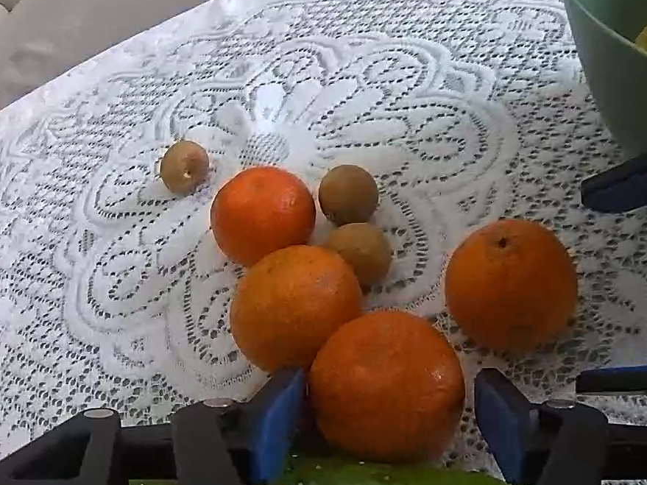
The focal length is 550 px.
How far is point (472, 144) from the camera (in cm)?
25.8
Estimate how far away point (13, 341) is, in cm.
23.9
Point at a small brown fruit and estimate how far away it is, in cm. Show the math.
Location: (349, 196)
Endpoints: (318, 199), (377, 189)
Size in pixels = √((377 - 318)² + (199 - 189)²) = 60 px
Actual size ≈ 2.5 cm
Distance = focal length × actual size / size in pixels = 550 × 2.5 / 60 = 22.9 cm
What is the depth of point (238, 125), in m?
0.304
